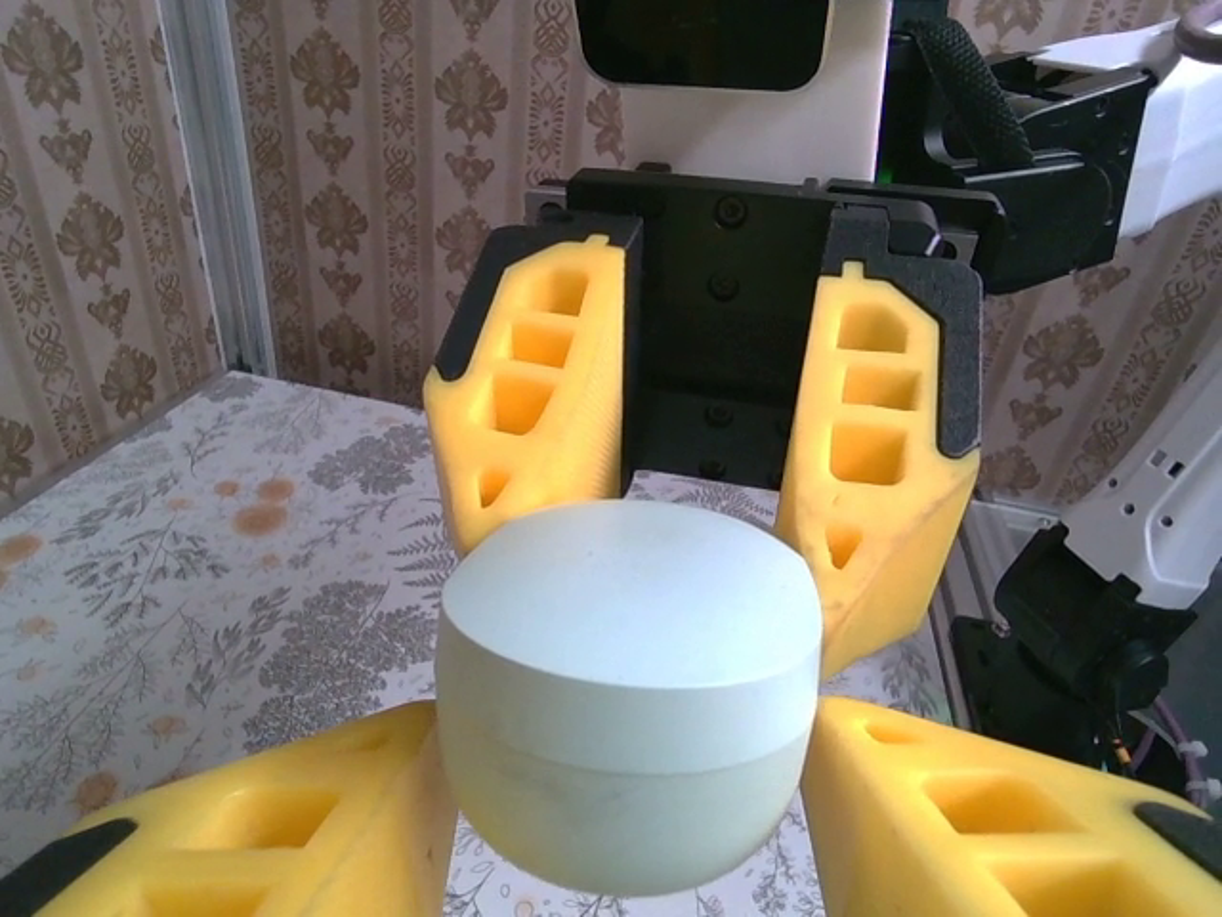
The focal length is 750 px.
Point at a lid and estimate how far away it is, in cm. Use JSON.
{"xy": [625, 635], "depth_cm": 6.7}
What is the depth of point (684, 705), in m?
0.061
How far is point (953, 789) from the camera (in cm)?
7.2
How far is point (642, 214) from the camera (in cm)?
14.7
